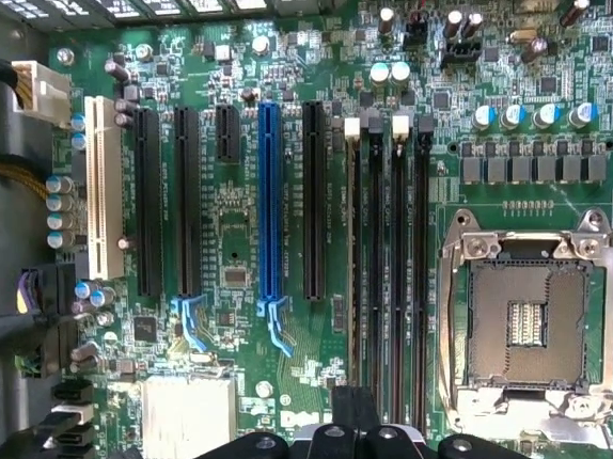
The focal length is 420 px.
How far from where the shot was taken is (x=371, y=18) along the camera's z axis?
194 millimetres

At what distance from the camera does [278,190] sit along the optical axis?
19.5cm

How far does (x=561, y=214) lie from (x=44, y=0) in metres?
0.247

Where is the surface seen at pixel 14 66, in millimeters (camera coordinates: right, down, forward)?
(-129, -72, 190)

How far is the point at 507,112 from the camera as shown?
178 millimetres

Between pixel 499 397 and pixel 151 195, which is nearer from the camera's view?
pixel 499 397

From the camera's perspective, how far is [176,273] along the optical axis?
204 millimetres

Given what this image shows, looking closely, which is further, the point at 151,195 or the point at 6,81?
the point at 151,195

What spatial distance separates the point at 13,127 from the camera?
0.206m

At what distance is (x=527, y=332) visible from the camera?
18.5 centimetres

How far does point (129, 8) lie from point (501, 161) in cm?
18.2

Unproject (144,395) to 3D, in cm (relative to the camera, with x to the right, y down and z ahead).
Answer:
(-7.8, 8.0, 20.2)

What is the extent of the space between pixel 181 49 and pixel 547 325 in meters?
0.215

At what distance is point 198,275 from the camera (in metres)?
0.206

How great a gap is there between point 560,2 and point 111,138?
0.685 ft

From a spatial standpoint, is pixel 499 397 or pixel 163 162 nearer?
pixel 499 397

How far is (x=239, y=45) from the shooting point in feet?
0.667

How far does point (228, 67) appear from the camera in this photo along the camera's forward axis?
204 mm

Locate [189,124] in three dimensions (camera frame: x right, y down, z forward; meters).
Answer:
(-0.055, -0.049, 0.199)

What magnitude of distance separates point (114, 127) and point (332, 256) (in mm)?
122
